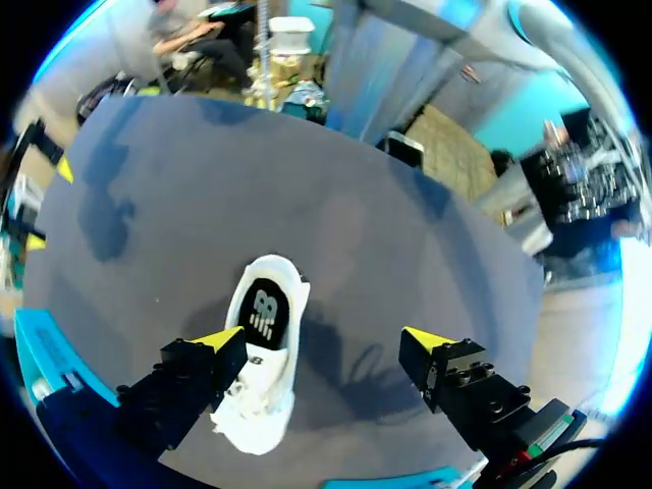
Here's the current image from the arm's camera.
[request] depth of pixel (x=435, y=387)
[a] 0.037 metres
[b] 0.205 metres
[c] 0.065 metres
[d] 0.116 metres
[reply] c
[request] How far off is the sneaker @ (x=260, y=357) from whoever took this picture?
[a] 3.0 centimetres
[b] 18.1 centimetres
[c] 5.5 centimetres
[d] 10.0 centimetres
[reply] b
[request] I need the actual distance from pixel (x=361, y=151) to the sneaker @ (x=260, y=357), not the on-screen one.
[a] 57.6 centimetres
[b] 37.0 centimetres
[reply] b
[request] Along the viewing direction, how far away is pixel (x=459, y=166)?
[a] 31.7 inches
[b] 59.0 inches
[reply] b
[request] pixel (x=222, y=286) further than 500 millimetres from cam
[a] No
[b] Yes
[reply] a
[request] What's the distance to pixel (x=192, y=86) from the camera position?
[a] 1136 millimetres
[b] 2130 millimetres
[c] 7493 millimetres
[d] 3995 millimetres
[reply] a
